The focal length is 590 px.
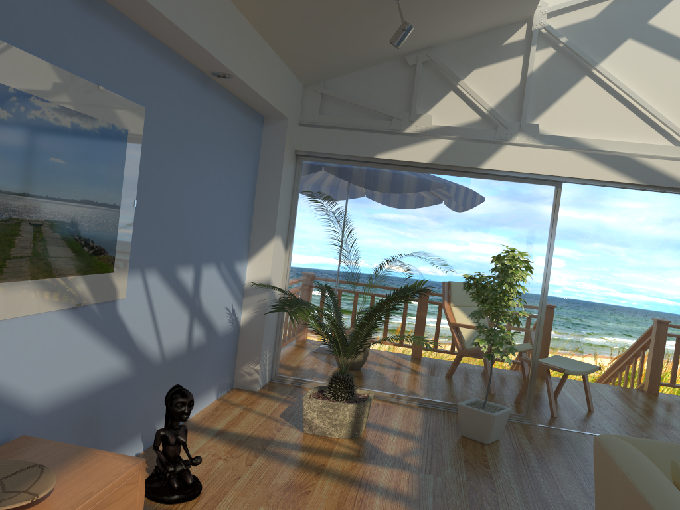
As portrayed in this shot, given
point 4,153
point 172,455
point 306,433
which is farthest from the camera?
point 306,433

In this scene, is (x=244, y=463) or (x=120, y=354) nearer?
(x=120, y=354)

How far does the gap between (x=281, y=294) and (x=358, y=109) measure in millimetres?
1716

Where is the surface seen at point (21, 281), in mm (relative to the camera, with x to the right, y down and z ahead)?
(-1163, 96, 2151)

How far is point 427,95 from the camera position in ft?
16.0

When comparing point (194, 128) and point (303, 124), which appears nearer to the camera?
point (194, 128)

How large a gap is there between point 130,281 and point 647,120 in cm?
400

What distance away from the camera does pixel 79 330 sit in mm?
2561

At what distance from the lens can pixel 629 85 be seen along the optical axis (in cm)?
462

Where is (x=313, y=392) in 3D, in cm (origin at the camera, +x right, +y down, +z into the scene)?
(-19, 95, 409)

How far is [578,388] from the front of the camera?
20.7ft

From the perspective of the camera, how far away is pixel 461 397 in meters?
4.90

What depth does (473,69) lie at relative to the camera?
481 cm

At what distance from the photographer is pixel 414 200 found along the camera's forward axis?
4932 millimetres

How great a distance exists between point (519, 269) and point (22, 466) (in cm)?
308

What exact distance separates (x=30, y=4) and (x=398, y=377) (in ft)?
12.6

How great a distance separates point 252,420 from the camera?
4.06 m

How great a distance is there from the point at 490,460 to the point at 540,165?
228 cm

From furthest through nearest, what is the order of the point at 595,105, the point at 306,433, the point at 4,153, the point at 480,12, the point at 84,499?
the point at 595,105
the point at 480,12
the point at 306,433
the point at 4,153
the point at 84,499

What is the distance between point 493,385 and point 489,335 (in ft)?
2.74

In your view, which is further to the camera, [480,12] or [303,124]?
[303,124]

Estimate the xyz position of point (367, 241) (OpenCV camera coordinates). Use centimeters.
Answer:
(23, -12, 501)

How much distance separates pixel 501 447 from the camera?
13.5ft
